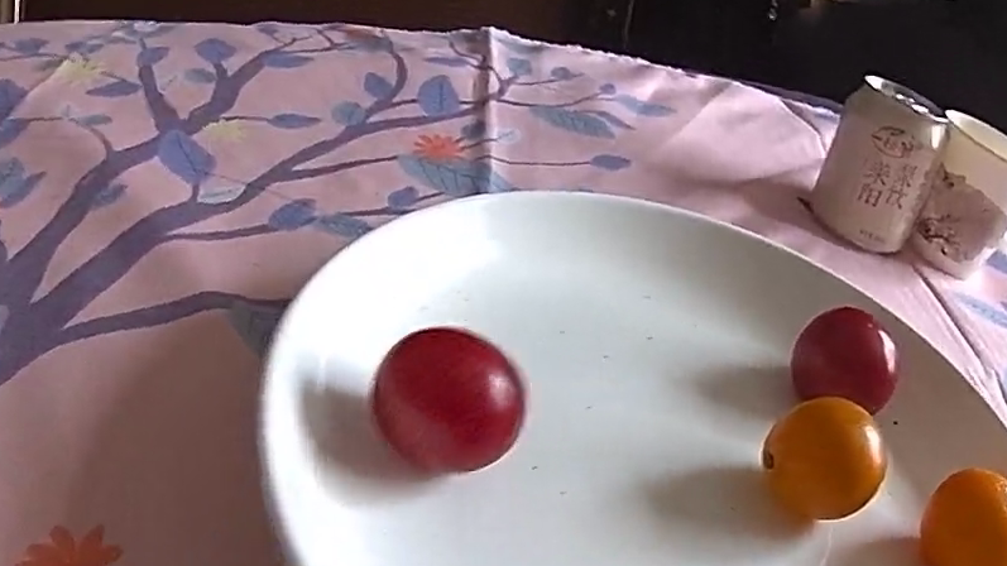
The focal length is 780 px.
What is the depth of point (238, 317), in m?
0.26
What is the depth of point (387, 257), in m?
0.24
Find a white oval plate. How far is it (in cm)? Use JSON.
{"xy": [648, 324], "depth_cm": 28.4}
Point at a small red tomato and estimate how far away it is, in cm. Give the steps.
Location: (445, 392)
Edges: (372, 399), (523, 399)
Size in the image = 523 - 372 = 151 px
Real size ~ 3.9 cm
Distance from the camera = focal length * real size / size in the image = 780 * 3.9 / 151 = 20.1 cm
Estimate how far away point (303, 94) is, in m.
0.41
